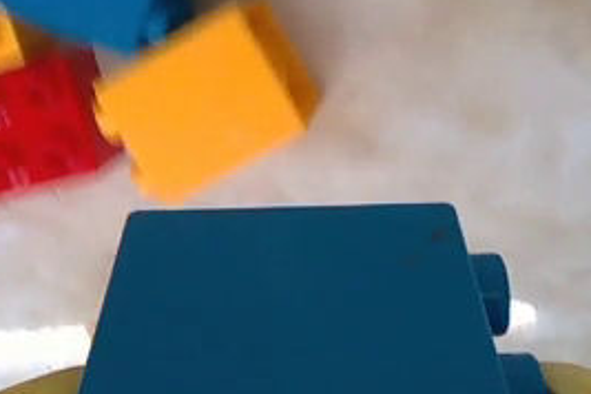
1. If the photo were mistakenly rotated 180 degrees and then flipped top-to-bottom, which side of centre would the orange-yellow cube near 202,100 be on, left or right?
right
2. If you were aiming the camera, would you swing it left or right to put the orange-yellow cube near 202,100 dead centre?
left
